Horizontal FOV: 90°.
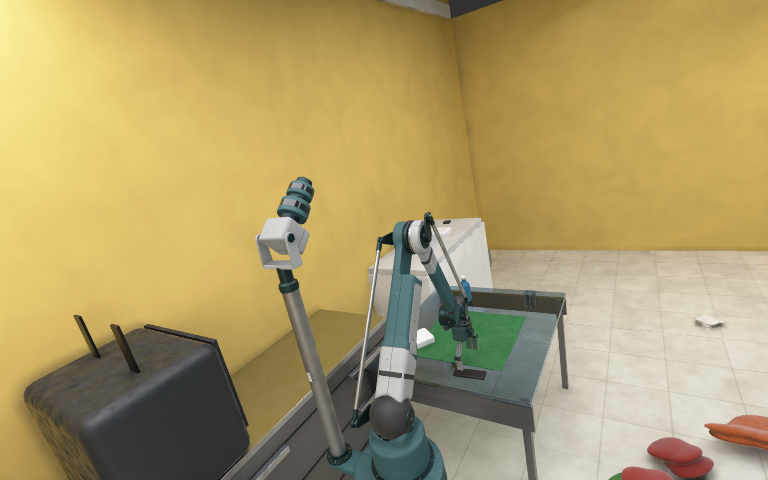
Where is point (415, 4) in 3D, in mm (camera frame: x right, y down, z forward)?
(310, -2318, 3768)

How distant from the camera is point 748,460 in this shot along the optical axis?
195.1 cm

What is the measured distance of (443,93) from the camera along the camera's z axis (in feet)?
14.394

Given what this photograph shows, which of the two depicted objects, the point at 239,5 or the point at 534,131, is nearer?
the point at 239,5

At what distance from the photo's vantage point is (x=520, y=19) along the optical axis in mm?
4254

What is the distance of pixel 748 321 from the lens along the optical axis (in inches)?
115.36

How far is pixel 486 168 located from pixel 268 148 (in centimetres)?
344.0

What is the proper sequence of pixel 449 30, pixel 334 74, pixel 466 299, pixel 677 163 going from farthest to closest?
pixel 449 30, pixel 677 163, pixel 334 74, pixel 466 299

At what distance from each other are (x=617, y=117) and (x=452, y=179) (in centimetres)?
184.8

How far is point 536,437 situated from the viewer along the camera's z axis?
2336mm

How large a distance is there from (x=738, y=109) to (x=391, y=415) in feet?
14.716

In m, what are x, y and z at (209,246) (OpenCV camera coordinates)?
(-0.901, 0.034, 1.978)

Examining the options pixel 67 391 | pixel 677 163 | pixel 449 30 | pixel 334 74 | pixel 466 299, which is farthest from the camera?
pixel 449 30

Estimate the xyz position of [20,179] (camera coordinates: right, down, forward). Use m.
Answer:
(-1.306, -0.217, 1.375)

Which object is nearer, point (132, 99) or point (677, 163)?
point (132, 99)

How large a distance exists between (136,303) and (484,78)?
438.9cm

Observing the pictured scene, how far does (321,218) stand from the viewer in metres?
2.679

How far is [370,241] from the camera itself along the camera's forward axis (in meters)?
3.165

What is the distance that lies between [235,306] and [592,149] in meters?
4.123

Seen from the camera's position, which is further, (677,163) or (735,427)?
(677,163)

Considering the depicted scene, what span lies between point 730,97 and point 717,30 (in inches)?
24.41

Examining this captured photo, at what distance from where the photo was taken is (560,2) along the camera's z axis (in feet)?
13.173

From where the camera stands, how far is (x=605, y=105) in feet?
13.539
